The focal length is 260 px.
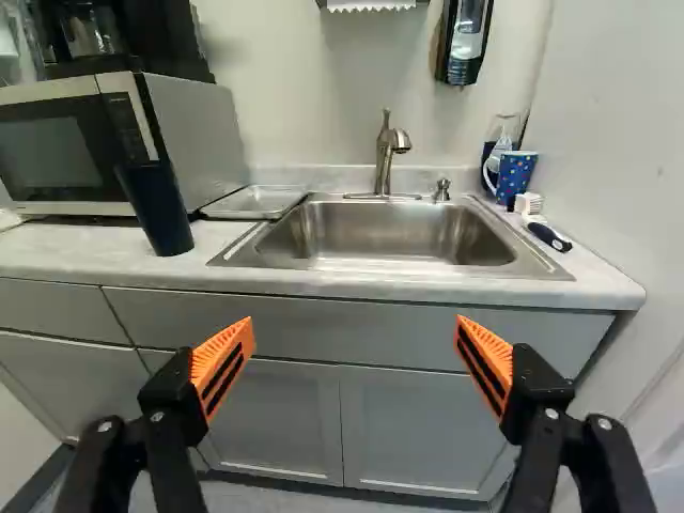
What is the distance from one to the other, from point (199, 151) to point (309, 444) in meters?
0.775

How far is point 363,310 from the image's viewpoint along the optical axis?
40.9cm

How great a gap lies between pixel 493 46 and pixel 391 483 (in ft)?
4.013

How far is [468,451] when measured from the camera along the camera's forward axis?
1.874 feet

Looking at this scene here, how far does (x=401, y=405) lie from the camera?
20.25 inches

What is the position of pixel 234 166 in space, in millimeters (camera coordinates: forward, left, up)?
(779, 367, 314)

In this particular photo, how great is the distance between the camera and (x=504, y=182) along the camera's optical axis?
67.2cm

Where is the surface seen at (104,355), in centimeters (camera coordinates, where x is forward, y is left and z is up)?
(51.8, 52.5, -18.7)

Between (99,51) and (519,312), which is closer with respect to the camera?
(519,312)

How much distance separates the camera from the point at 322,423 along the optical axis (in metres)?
0.574

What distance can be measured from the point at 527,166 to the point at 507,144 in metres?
0.105

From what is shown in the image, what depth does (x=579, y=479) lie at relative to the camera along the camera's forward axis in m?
0.098

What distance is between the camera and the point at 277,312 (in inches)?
16.86

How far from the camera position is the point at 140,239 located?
52.4cm

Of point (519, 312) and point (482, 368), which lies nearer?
point (482, 368)

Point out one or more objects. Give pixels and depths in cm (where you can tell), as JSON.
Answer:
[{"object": "shallow clear tray", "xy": [254, 200]}, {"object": "brush", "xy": [548, 235], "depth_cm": 47.7}, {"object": "dark blue tumbler", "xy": [158, 208], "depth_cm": 42.2}, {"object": "blue patterned cup", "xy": [516, 174], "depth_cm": 64.9}, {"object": "steel sink", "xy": [373, 237], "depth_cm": 79.6}]

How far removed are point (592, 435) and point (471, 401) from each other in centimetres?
45.7
